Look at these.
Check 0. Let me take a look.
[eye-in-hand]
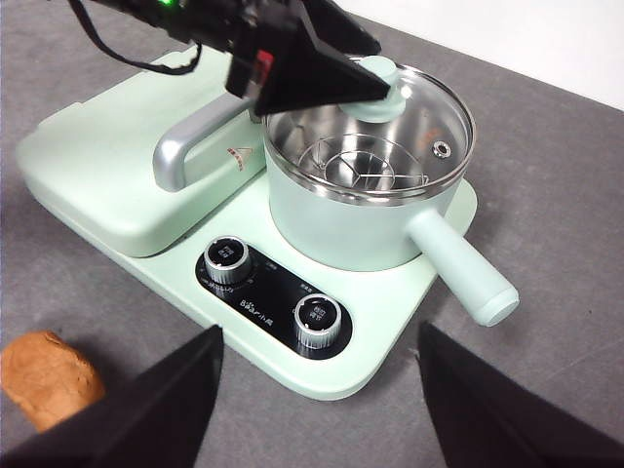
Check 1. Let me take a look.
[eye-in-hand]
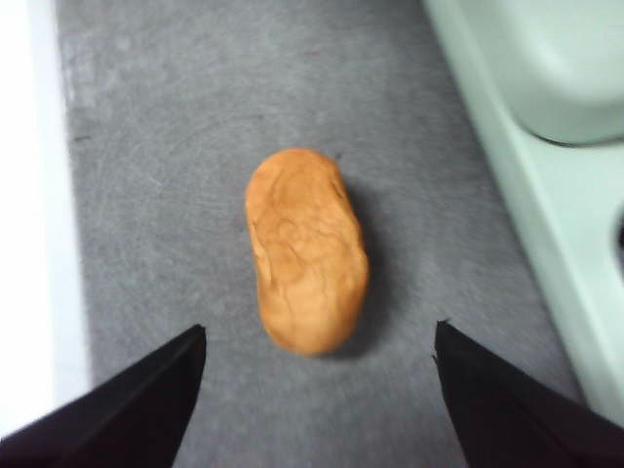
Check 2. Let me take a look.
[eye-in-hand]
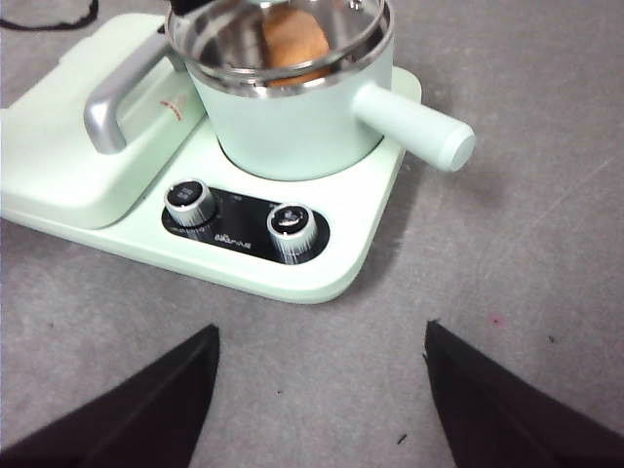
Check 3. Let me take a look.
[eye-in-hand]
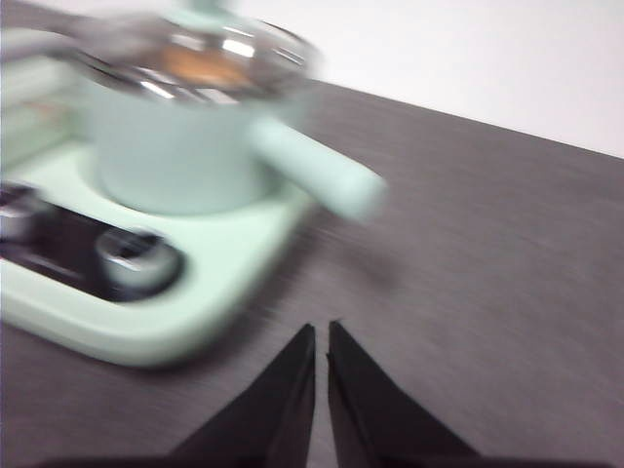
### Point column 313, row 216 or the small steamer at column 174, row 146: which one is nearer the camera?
small steamer at column 174, row 146

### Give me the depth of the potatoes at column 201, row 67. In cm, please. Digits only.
29.3

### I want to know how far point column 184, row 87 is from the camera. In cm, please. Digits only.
24.0

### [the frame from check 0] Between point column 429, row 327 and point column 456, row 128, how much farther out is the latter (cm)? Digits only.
22.2

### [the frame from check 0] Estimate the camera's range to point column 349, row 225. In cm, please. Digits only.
30.9

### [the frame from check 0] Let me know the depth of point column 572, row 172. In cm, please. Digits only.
52.3

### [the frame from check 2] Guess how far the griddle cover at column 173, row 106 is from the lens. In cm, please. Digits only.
37.4

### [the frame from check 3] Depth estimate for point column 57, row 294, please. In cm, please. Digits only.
22.4

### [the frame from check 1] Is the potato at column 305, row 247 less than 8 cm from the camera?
nope

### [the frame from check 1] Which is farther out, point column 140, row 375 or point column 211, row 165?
point column 211, row 165

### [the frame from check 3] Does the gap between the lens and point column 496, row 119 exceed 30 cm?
yep

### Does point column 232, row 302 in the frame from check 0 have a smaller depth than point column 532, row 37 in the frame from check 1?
nope

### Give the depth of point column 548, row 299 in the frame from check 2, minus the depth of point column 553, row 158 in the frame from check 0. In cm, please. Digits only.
-21.2

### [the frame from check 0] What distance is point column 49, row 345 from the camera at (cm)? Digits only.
31.2

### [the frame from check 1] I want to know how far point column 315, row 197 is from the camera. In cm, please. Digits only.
18.7

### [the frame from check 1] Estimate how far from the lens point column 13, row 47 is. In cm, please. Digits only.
27.0

